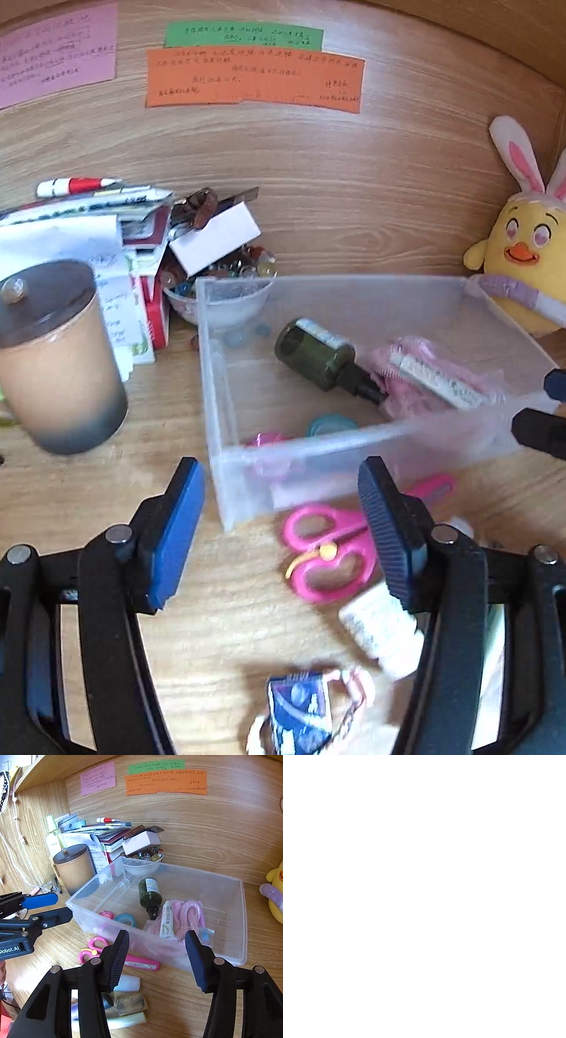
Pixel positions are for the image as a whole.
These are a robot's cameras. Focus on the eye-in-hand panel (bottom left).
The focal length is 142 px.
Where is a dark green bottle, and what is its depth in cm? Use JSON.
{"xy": [150, 893], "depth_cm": 25.1}
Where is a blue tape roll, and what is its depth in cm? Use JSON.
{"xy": [125, 918], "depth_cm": 24.2}
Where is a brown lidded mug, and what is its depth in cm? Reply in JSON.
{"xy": [74, 868], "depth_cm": 26.6}
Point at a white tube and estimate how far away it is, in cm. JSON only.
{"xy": [167, 922], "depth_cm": 18.3}
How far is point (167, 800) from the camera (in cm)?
28.1
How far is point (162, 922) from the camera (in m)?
0.185
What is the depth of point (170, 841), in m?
0.351
